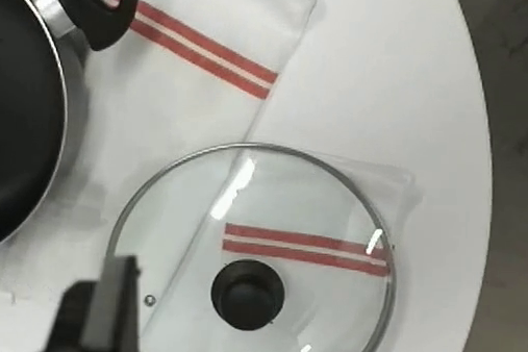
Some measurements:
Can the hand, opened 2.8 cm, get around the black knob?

nope

